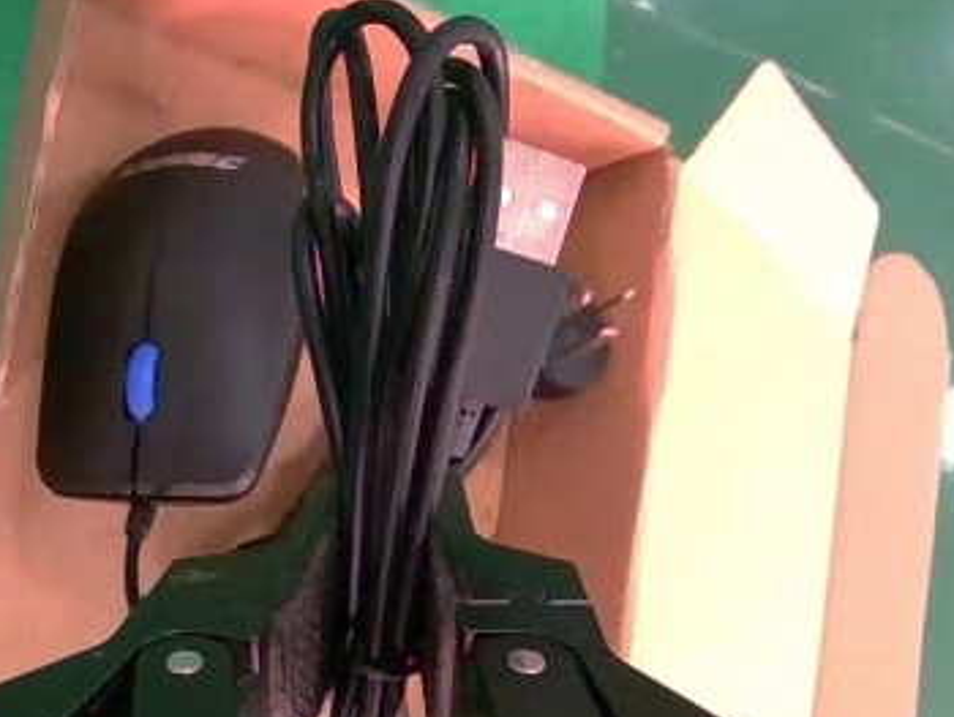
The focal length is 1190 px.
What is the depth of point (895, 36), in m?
0.515
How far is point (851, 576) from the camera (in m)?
0.465
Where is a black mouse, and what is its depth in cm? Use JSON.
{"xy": [178, 320], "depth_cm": 27.8}
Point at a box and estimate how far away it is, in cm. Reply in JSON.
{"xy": [660, 478], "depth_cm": 36.4}
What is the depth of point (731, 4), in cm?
45.8
